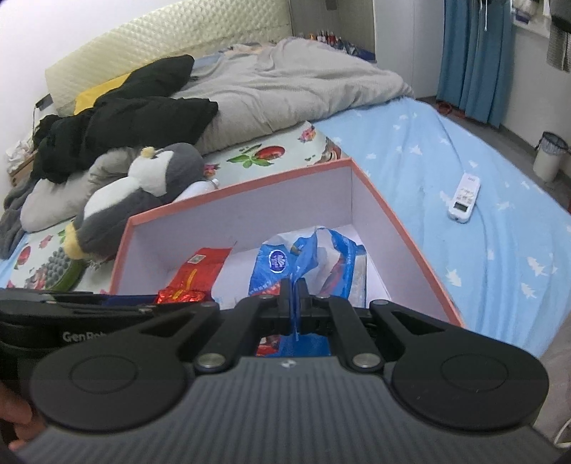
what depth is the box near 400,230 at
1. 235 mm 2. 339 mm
1. 235 mm
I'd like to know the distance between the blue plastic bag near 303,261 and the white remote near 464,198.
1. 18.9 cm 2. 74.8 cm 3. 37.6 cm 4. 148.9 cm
3. 37.6 cm
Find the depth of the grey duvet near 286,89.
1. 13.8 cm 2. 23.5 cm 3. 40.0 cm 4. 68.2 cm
4. 68.2 cm
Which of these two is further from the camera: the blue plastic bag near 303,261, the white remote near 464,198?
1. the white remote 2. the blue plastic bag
1. the white remote
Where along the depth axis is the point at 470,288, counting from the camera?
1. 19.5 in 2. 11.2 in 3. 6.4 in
2. 11.2 in
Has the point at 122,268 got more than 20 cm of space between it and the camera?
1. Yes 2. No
1. Yes
